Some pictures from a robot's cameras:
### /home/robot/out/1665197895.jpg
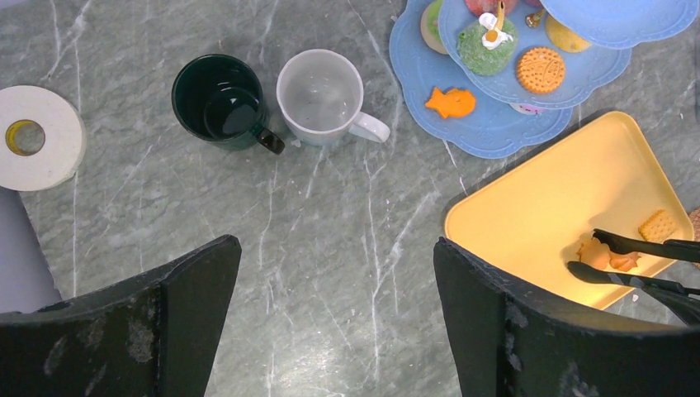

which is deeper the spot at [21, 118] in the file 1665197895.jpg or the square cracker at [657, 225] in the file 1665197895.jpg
square cracker at [657, 225] in the file 1665197895.jpg

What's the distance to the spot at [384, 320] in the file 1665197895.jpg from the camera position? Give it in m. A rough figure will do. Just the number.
0.45

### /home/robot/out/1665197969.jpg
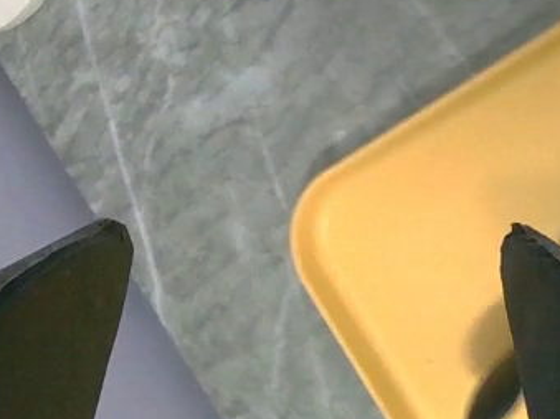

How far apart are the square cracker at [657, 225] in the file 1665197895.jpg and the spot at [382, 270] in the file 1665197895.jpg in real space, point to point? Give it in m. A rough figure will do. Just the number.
0.38

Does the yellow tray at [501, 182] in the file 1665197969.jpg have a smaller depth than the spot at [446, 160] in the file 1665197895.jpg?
Yes

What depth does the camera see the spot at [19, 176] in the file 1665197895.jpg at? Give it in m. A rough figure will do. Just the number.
0.40

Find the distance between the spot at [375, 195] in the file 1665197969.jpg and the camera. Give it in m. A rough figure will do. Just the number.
0.27

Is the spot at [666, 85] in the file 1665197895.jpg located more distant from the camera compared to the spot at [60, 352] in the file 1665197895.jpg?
Yes

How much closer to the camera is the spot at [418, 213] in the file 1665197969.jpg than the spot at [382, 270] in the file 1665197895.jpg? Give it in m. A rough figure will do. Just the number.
0.18

